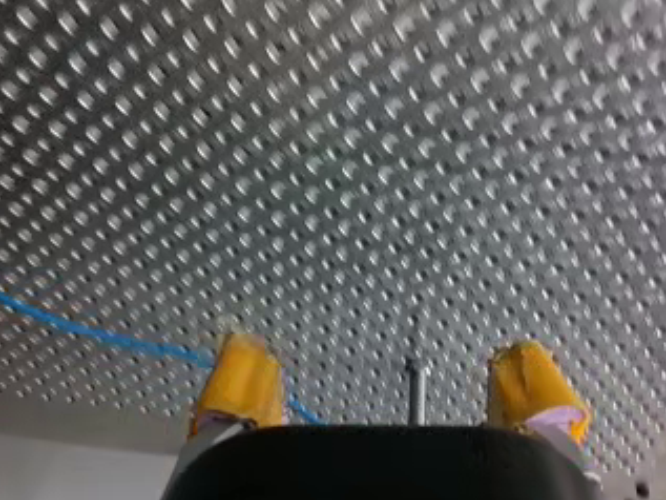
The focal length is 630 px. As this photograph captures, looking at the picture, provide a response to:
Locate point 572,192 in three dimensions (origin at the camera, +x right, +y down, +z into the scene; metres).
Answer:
(0.132, -0.032, 0.342)

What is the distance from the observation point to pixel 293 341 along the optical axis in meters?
0.452

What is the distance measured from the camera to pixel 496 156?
33.4cm

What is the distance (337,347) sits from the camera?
44.9 cm

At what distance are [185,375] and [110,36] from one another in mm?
262

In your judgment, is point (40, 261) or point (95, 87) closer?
point (95, 87)

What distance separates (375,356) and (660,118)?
0.241 metres

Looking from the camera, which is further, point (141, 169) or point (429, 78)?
point (141, 169)

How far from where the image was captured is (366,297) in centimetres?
41.3

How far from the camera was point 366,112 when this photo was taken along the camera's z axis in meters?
0.328

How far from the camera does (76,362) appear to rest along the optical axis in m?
0.496

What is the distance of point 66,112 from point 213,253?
11.4 cm

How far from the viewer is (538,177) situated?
339 millimetres

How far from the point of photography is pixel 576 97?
307 mm

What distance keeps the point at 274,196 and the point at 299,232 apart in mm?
29

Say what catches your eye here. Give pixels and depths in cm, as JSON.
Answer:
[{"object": "thin post", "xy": [412, 381], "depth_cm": 44.3}]

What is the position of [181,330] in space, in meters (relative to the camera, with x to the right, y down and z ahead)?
(-0.107, 0.058, 0.459)
